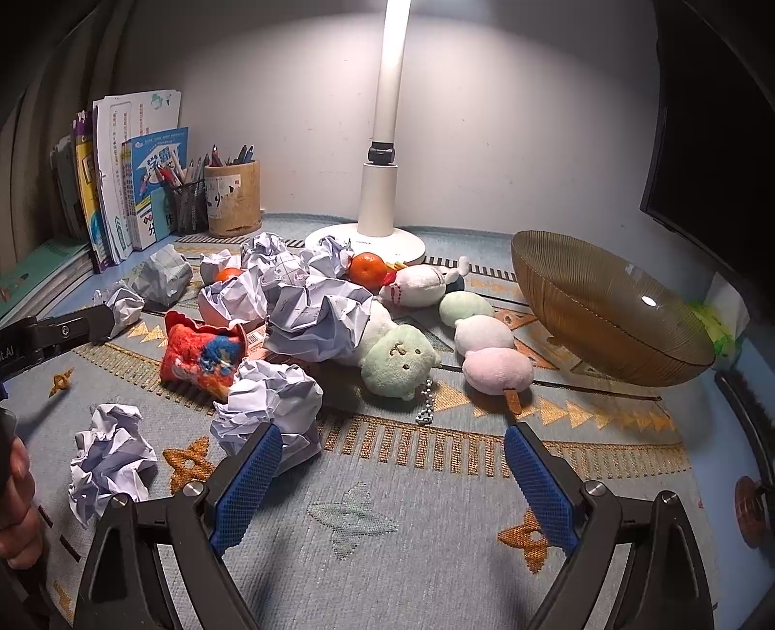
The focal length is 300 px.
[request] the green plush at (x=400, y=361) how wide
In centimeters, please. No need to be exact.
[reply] 4 cm
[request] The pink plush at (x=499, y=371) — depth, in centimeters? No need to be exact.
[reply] 19 cm
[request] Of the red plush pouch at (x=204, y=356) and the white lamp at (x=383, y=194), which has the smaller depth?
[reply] the red plush pouch
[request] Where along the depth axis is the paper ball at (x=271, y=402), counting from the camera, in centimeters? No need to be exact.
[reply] 13 cm
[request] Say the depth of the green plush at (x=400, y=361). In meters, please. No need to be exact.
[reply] 0.19 m
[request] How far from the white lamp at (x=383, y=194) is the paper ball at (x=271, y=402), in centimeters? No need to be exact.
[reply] 32 cm
